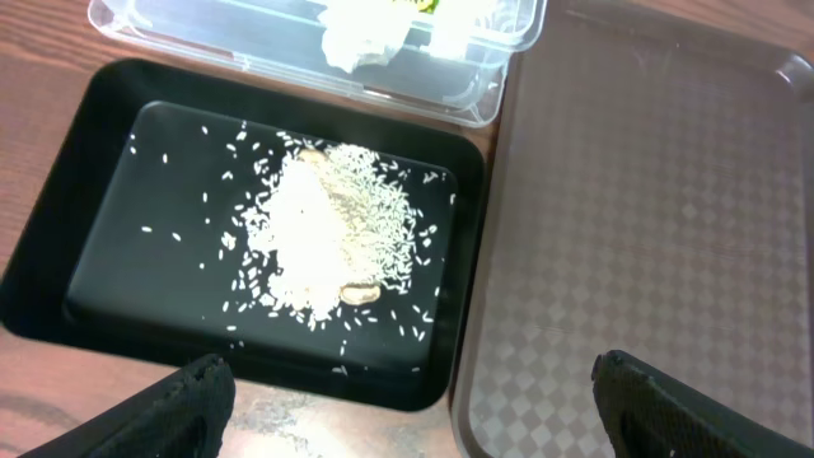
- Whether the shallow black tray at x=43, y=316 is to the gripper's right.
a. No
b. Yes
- a
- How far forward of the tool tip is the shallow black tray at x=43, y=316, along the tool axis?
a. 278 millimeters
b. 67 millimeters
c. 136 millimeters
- c
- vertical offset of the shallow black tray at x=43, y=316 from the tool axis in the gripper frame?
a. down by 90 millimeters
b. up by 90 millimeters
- a
